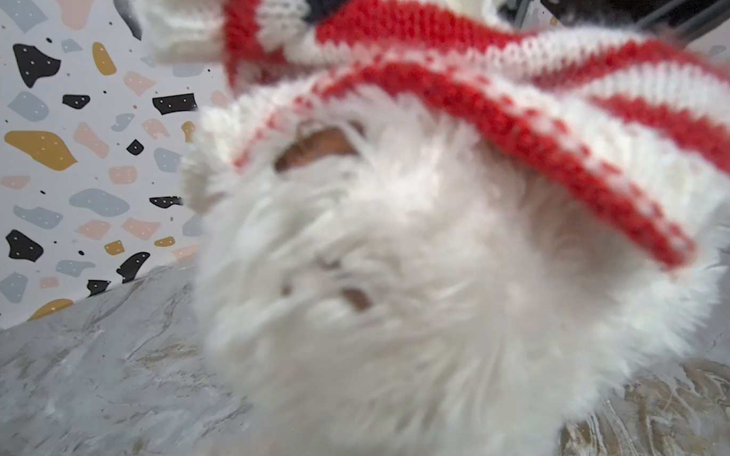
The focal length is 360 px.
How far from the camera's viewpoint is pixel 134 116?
0.55 meters

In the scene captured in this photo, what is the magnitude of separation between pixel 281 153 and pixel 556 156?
42 mm

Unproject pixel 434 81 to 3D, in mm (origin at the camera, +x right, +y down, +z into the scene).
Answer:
(10, -20, 52)

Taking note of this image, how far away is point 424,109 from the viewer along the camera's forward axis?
5.4 cm

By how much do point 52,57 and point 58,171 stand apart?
0.426 feet

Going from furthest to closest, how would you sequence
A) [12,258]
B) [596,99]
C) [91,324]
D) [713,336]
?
[12,258] → [91,324] → [713,336] → [596,99]

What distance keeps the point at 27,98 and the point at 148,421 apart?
39.6 centimetres

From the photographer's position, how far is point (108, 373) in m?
0.42

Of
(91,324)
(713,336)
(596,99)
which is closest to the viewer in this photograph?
(596,99)

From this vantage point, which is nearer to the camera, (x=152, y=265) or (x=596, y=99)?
(x=596, y=99)

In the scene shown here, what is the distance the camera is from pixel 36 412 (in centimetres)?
39.7

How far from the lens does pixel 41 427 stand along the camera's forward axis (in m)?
0.38

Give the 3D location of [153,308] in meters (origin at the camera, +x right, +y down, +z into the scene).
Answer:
(-0.268, 0.098, 0.506)

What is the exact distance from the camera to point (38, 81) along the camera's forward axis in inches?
19.56

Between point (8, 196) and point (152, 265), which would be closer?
point (8, 196)

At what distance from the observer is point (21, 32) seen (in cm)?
47.8

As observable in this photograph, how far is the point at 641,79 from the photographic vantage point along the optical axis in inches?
1.93

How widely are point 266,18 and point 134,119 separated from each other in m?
0.58

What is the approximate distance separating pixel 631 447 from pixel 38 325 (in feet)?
2.22

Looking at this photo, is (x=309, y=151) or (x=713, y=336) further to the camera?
(x=713, y=336)

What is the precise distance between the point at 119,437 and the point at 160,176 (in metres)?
0.35

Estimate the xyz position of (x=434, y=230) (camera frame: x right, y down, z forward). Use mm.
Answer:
(10, 0, 52)

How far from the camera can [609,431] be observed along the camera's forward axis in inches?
9.68
